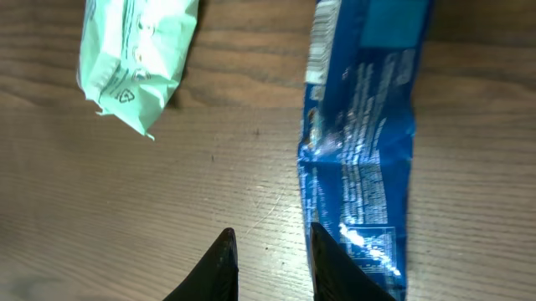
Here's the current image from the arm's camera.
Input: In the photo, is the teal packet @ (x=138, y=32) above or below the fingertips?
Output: above
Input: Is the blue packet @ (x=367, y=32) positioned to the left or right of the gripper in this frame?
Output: right
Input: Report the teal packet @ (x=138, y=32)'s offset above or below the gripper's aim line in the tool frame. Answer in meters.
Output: up by 0.068 m
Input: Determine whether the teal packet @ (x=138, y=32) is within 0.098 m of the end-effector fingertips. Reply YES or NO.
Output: NO
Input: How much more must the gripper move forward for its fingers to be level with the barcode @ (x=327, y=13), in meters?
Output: 0.057 m
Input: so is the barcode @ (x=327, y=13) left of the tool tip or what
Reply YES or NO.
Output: NO
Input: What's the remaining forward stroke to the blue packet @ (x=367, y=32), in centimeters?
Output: 5.0 cm
